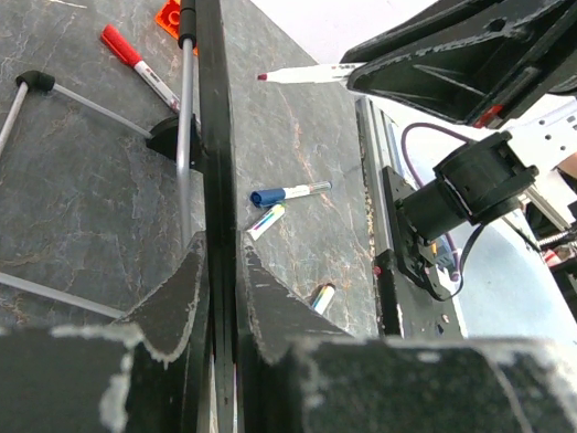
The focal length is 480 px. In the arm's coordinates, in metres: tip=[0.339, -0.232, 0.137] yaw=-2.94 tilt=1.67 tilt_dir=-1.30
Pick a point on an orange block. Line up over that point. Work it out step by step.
Orange block: pixel (167, 18)
Going straight down, the gripper lands at: (61, 383)
Offset right in the picture ≈ 0.011 m
Offset up in the picture ≈ 0.370 m
Picture right, in the arm's axes = (cos(yaw), sin(yaw)) = (cos(-2.94), sin(-2.94)) = (-0.980, -0.200)
Picture up, in the arm's axes = (-sin(yaw), cos(yaw)) = (0.200, -0.980)
Move = offset right × picture right + offset up × picture up = 0.011 × (-0.980, -0.200) + 0.370 × (0.200, -0.980) = (0.063, -0.365) m
Goal = tip + move = (0.339, -0.232) + (0.063, -0.365) = (0.402, -0.597) m
Length of the move = √(0.063² + (-0.365)²) = 0.370 m
Lined up before moving (within 0.02 m)? 0.370 ≥ 0.02, so no
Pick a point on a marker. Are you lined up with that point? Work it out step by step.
Marker: pixel (322, 73)
Going straight down, the gripper lands at: (61, 383)
Offset right in the picture ≈ 0.063 m
Offset up in the picture ≈ 0.146 m
Picture right, in the arm's axes = (cos(yaw), sin(yaw)) = (cos(-2.94), sin(-2.94)) = (-0.980, -0.200)
Picture up, in the arm's axes = (-sin(yaw), cos(yaw)) = (0.200, -0.980)
Move = offset right × picture right + offset up × picture up = 0.063 × (-0.980, -0.200) + 0.146 × (0.200, -0.980) = (-0.033, -0.156) m
Goal = tip + move = (0.339, -0.232) + (-0.033, -0.156) = (0.306, -0.388) m
Length of the move = √((-0.033)² + (-0.156)²) = 0.159 m
Lined up (within 0.02 m)? 0.159 ≥ 0.02, so no
